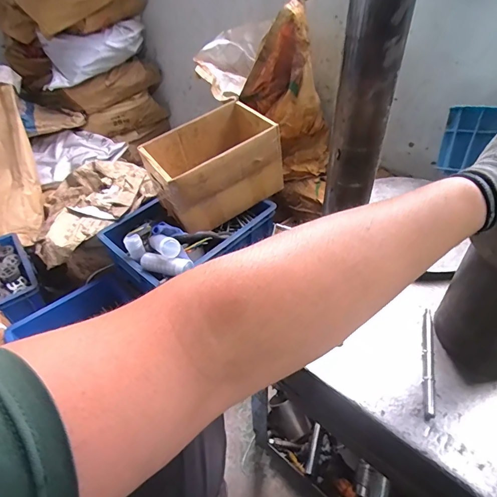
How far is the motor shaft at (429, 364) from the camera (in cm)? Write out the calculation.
Endpoints: (427, 309), (429, 420)
Real size ~ 15.0 cm
Size in the image = sqrt((429 - 427)**2 + (420 - 309)**2) = 111 px
Focal length ~ 370 px
Depth = focal length * real size / size in the image = 370 * 15.0 / 111 = 50.0 cm
